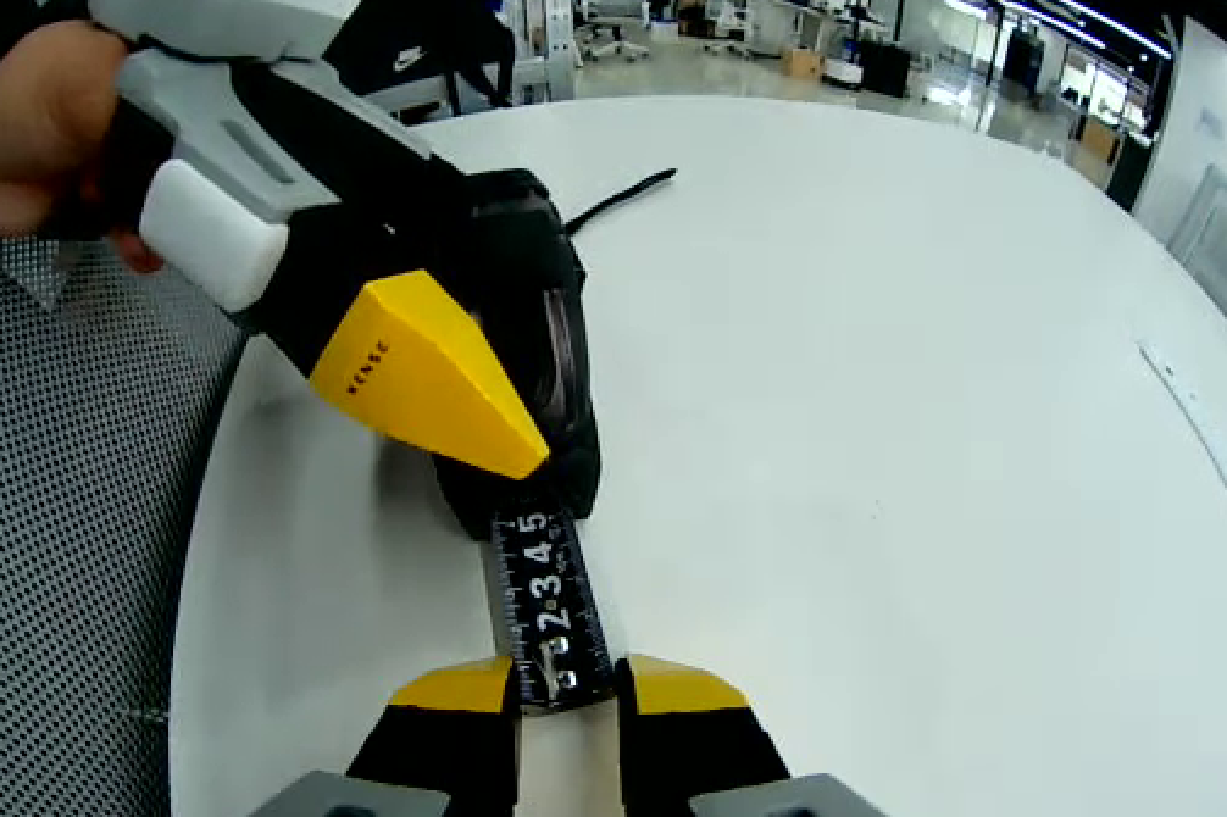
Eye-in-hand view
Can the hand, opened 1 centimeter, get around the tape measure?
No.

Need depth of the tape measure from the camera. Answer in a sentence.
The tape measure lies at roughly 11 centimeters from the camera.

